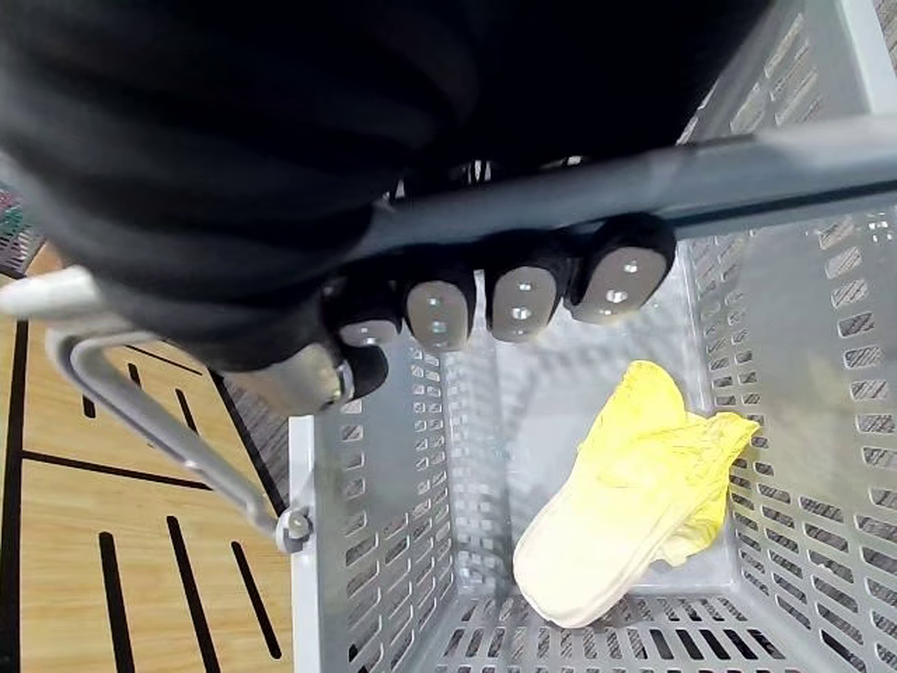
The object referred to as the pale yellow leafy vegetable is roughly 167 mm long.
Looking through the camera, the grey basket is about 272 mm away.
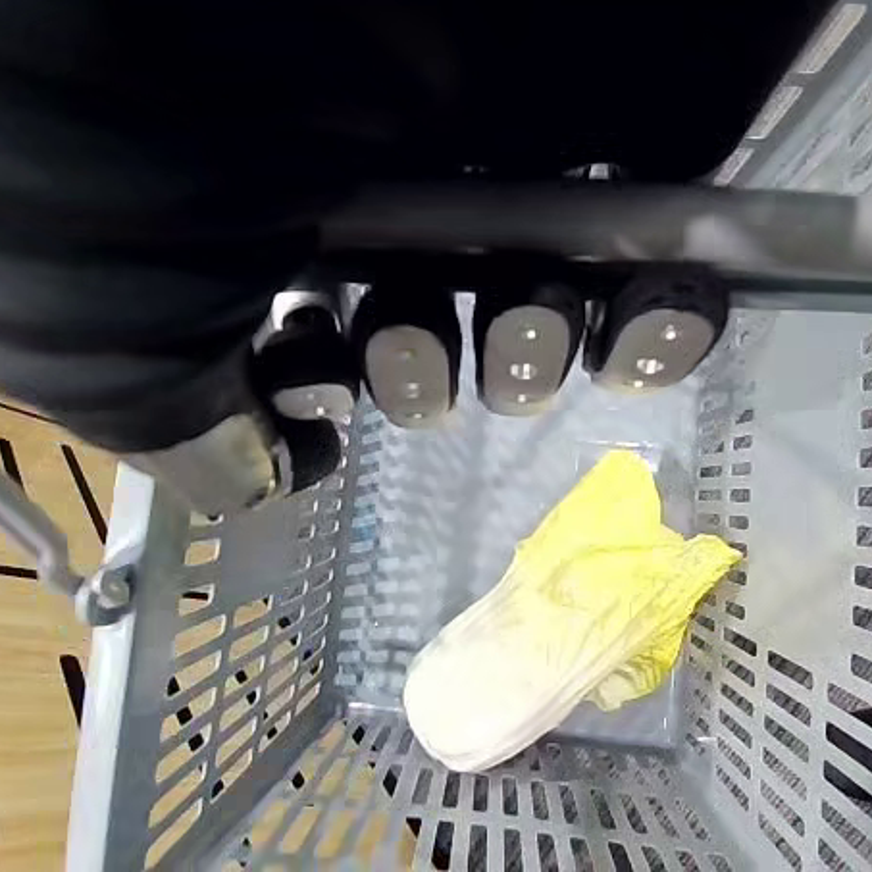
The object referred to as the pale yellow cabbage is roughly 166 mm long.
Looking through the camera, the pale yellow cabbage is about 307 mm away.
